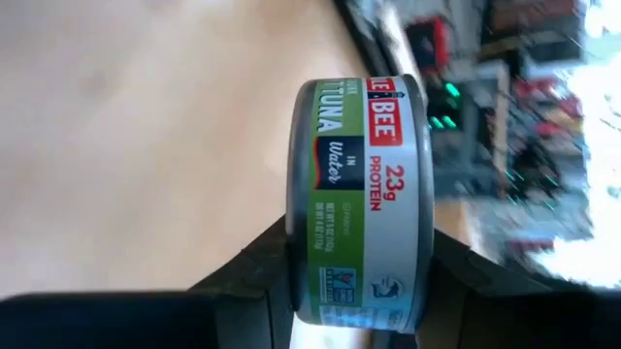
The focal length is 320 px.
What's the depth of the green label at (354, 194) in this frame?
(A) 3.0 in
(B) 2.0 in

A

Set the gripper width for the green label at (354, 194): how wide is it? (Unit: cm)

1.3 cm

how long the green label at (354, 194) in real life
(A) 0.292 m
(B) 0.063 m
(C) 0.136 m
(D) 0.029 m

B

